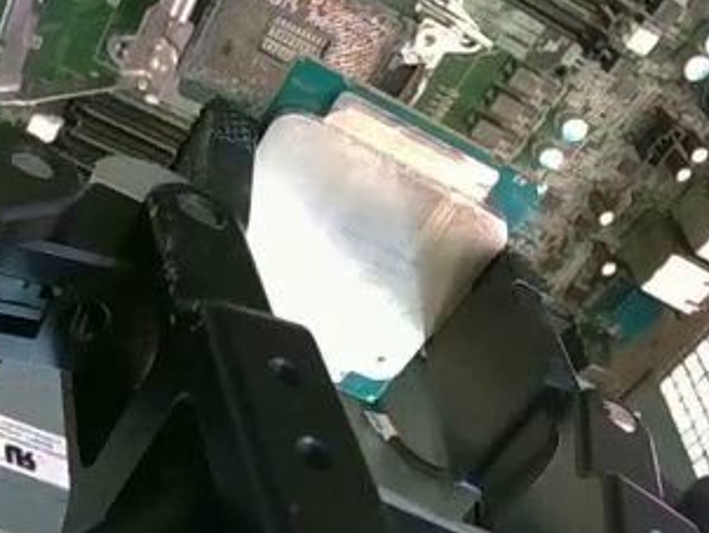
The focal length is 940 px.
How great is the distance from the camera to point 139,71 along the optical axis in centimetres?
29.3

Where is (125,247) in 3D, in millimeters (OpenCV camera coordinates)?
(-26, -2, 106)

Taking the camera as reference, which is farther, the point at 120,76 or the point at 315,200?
the point at 120,76

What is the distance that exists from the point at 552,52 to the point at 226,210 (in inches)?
8.25

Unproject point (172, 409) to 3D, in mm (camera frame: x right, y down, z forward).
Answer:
(-17, 14, 89)

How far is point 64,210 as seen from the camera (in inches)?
3.97

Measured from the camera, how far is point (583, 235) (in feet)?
1.109

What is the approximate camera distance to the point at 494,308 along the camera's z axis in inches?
5.71

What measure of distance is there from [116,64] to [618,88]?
162 mm

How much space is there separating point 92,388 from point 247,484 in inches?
1.54

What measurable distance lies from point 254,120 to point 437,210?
31 mm

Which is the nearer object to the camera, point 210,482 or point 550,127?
point 210,482

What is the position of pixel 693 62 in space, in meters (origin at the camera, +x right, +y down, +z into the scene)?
(0.104, -0.063, 0.293)

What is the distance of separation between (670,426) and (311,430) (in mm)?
265

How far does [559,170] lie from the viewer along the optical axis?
1.059ft

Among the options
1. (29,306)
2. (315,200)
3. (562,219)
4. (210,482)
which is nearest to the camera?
(210,482)

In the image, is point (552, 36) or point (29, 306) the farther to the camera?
point (552, 36)

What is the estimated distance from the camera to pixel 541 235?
338 mm

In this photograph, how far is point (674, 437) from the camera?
12.35 inches

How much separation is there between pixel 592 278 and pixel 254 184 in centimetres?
23.5

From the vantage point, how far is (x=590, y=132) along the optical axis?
0.315m

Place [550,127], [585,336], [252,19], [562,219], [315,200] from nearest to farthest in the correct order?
[315,200] < [252,19] < [550,127] < [562,219] < [585,336]

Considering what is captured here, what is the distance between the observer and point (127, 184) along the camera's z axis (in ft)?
0.387
